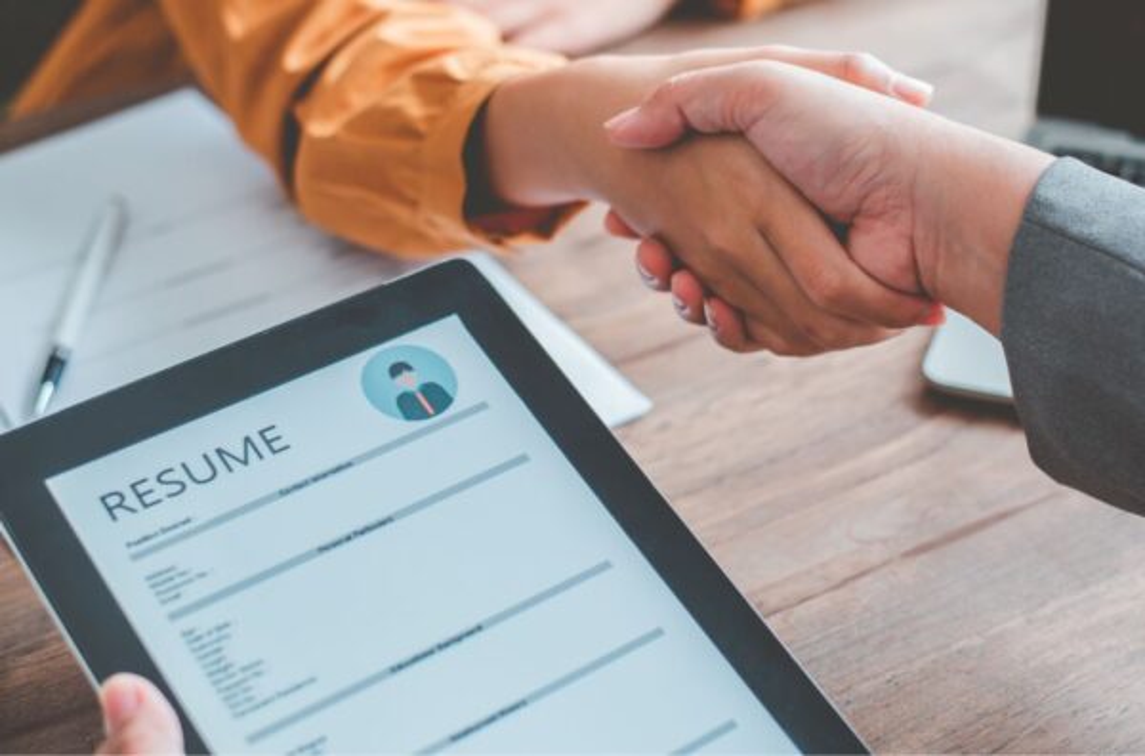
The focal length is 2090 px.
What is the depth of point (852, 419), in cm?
93.6
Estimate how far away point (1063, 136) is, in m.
1.06
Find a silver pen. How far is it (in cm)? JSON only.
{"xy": [81, 296], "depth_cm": 101.0}
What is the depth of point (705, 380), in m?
0.96
